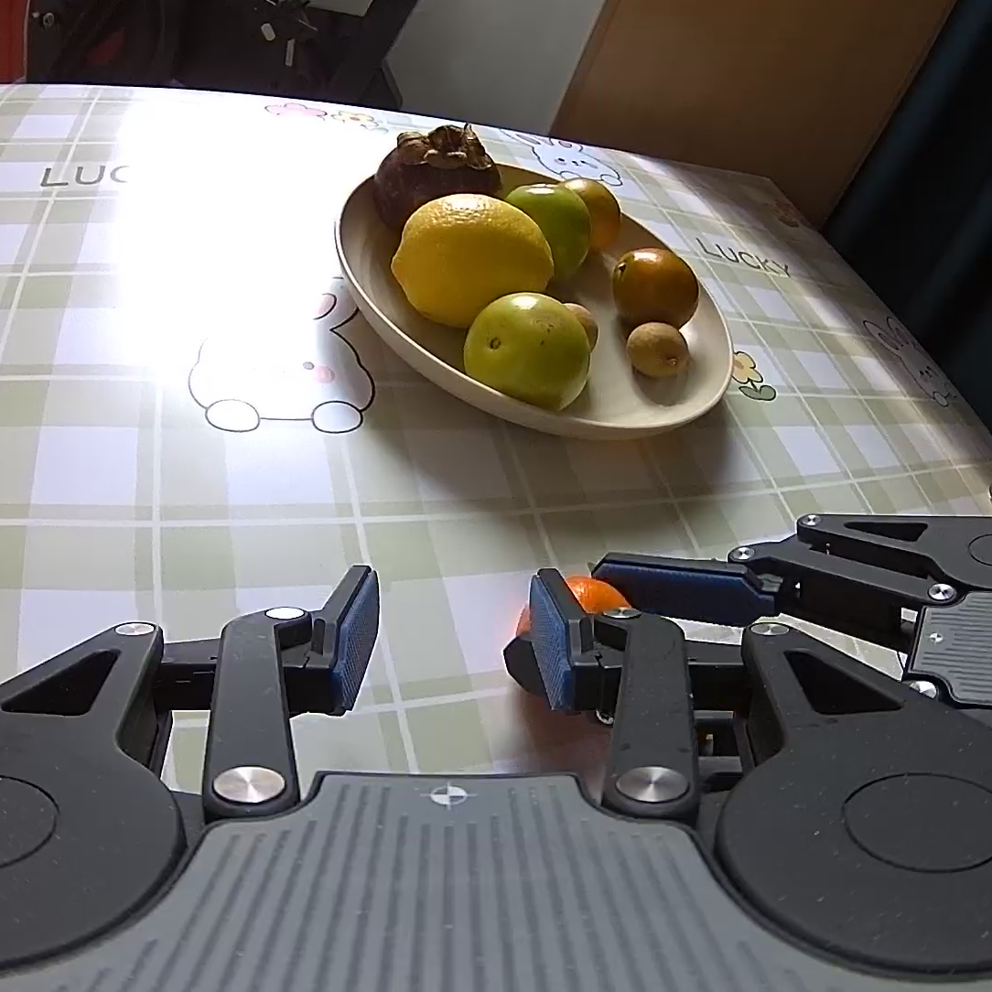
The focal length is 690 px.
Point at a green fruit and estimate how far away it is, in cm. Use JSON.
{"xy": [527, 346], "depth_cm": 22.8}
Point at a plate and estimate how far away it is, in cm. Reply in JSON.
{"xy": [624, 404], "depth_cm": 28.2}
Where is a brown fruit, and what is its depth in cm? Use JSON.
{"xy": [654, 288], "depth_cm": 29.7}
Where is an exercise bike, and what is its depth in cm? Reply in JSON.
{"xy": [115, 7], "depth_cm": 86.4}
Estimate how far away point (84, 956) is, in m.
0.036
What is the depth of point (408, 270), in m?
0.255
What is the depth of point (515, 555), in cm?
22.1
